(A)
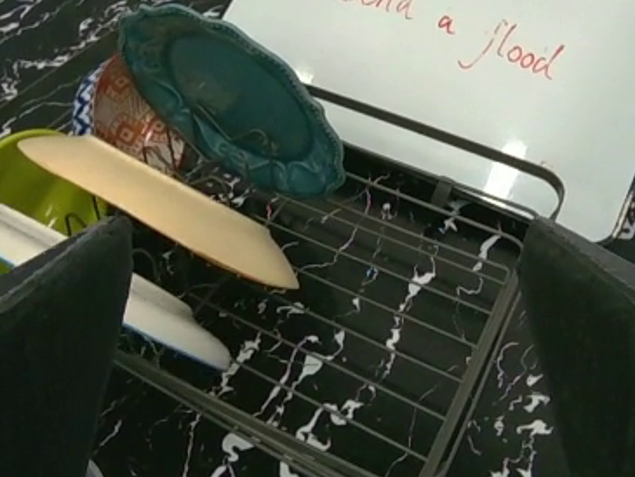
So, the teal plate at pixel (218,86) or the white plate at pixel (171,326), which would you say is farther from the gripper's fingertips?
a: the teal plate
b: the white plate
a
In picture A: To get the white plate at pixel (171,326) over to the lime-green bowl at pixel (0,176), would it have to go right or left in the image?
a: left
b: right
a
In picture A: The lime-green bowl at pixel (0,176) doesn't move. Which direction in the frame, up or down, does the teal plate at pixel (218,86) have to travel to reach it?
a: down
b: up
a
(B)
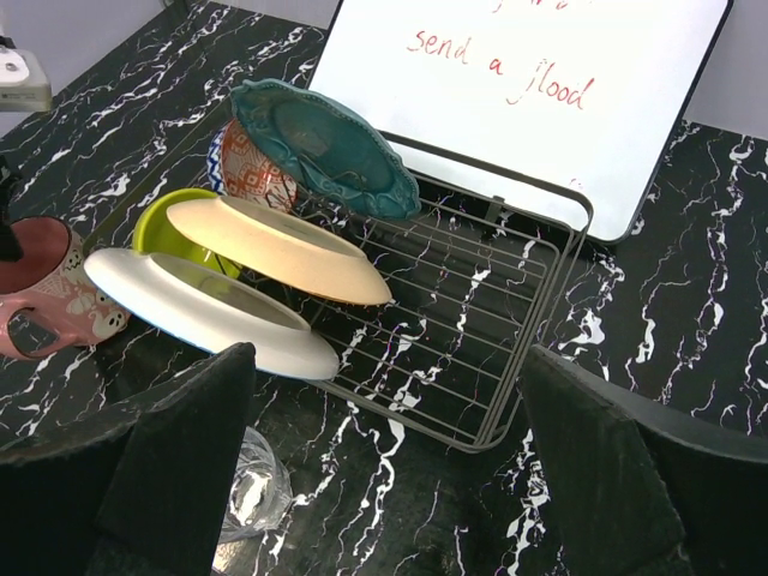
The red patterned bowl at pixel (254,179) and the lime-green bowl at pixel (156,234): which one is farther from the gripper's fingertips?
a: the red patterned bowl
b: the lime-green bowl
a
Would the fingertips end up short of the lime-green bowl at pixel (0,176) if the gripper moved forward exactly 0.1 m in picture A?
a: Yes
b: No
a
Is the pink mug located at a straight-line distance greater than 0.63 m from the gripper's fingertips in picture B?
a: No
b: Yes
a
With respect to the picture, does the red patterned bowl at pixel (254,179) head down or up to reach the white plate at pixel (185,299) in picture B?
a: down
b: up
a
